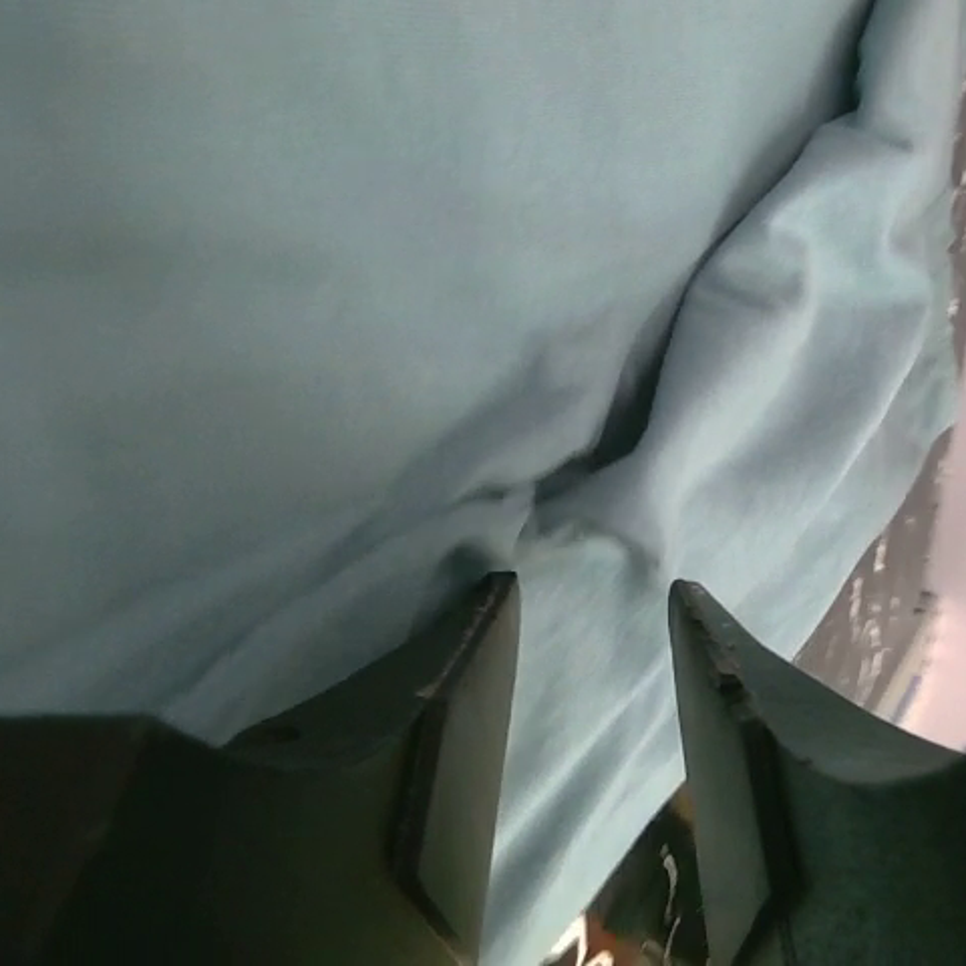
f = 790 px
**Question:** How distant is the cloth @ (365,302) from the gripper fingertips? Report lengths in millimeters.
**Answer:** About 67 millimeters straight-line.

